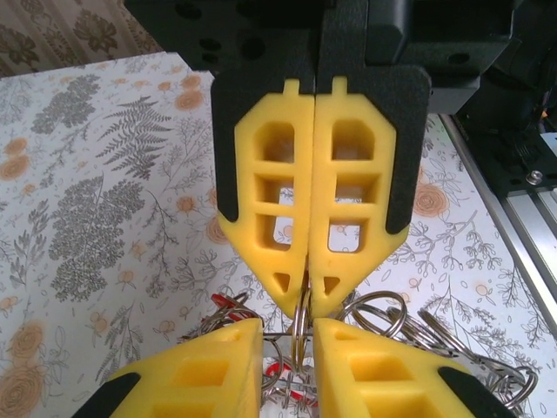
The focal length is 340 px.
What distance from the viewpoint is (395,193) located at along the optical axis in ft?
0.280

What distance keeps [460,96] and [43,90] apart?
0.606 m

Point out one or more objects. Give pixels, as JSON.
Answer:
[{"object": "keyring", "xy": [384, 313]}, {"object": "thin split ring", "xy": [300, 334]}]

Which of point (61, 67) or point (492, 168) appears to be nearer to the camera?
point (492, 168)

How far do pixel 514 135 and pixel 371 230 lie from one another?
0.352 meters

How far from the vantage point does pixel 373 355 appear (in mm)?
71

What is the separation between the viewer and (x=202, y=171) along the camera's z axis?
0.388 metres

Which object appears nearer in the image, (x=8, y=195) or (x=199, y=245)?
(x=199, y=245)

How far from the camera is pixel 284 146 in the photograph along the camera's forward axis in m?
0.101

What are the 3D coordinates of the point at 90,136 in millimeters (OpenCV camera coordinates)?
(-254, -97, 446)

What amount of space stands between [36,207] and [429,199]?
0.433m

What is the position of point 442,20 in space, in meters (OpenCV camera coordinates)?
(0.046, -0.054, 0.095)

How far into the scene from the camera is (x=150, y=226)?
1.162ft

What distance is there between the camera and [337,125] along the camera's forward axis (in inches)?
3.33

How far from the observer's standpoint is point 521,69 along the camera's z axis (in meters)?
0.281

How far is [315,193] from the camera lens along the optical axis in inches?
3.49

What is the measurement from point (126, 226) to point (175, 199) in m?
0.058

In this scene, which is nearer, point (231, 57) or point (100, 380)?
point (231, 57)
